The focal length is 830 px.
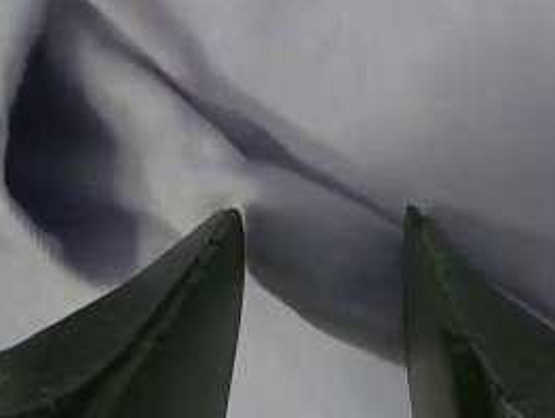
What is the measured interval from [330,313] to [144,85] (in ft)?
0.195

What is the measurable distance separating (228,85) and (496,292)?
7.7 centimetres

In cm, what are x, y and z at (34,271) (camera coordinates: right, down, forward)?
(-6.4, 1.6, 22.7)

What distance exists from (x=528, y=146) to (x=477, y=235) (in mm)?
20

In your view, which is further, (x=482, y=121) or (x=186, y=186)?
(x=186, y=186)

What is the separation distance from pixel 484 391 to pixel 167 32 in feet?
0.359

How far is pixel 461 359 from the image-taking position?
8.2 centimetres

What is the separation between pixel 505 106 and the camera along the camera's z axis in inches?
5.27

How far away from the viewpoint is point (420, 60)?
0.453 feet

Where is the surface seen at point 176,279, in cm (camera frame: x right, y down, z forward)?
(-1.3, 0.9, 11.0)

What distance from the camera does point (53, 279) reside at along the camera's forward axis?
22.4cm

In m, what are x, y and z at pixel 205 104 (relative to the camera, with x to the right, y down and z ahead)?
(-0.014, -0.021, 0.165)

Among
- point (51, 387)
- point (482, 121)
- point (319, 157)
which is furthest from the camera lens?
point (319, 157)

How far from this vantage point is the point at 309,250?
0.162 metres

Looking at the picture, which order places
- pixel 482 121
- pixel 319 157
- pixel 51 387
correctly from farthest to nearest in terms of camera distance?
1. pixel 319 157
2. pixel 482 121
3. pixel 51 387

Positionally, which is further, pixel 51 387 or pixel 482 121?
pixel 482 121

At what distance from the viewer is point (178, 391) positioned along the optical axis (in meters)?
0.102

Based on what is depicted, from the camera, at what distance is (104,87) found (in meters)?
0.172

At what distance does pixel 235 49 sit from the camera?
157 mm

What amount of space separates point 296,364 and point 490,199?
0.068 meters

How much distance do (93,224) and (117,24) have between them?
0.044 m

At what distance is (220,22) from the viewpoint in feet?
0.510

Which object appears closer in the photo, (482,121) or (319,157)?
(482,121)
